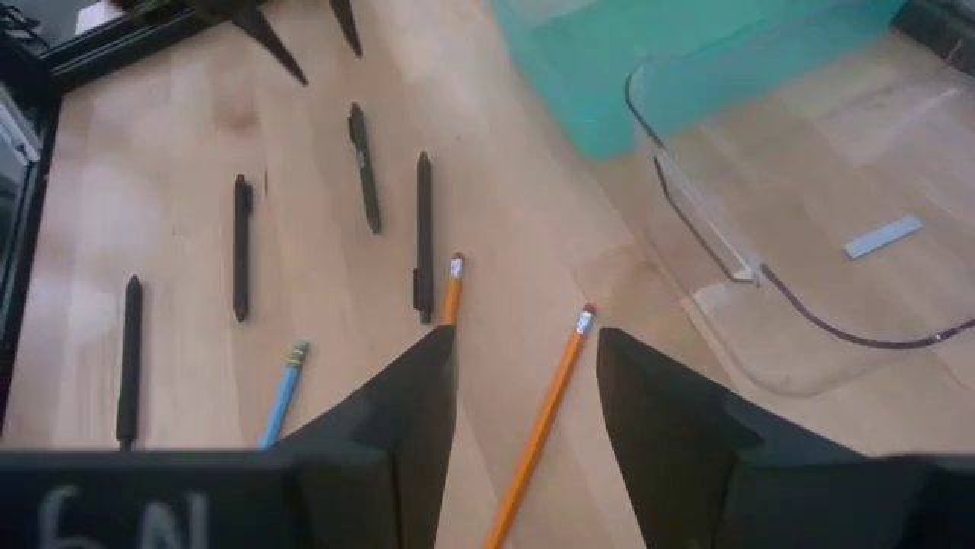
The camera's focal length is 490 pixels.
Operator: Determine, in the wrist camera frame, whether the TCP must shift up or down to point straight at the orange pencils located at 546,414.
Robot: down
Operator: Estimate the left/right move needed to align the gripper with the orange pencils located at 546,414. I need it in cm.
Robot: right: 2.3
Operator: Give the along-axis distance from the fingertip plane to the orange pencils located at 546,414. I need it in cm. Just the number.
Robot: 13.2
